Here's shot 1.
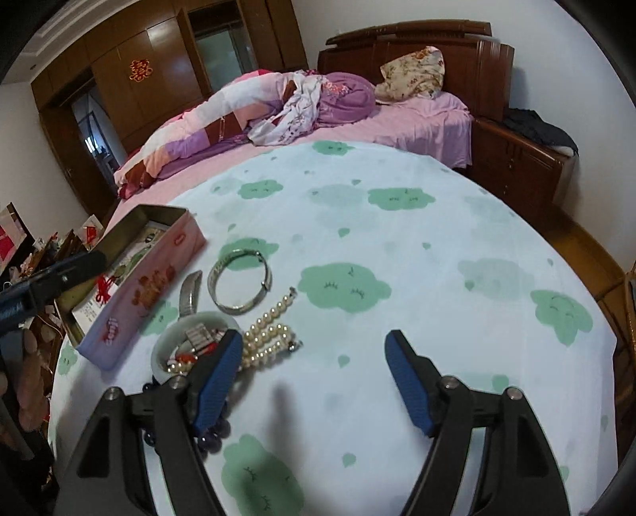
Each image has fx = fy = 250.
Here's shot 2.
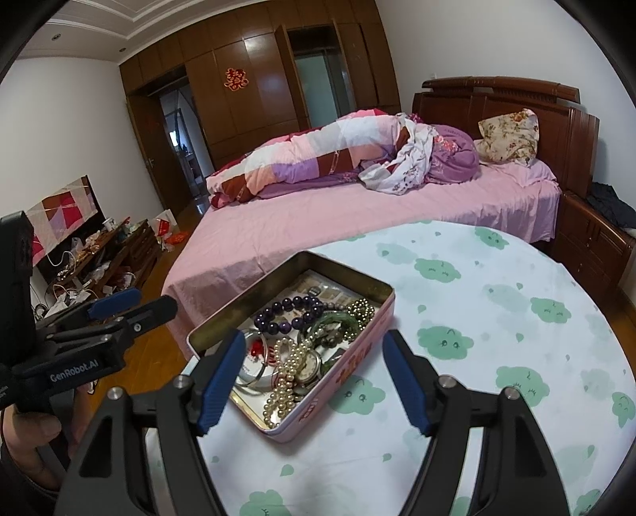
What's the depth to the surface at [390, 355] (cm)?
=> around 10.2 cm
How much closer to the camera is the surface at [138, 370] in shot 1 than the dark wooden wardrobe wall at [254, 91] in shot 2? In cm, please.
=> 218.3 cm
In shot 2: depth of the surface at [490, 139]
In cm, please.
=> around 98.5 cm
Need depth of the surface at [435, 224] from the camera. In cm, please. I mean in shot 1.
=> around 19.6 cm
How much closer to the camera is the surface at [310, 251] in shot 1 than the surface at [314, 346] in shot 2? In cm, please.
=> 4.8 cm
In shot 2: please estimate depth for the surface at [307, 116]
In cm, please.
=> around 245.8 cm
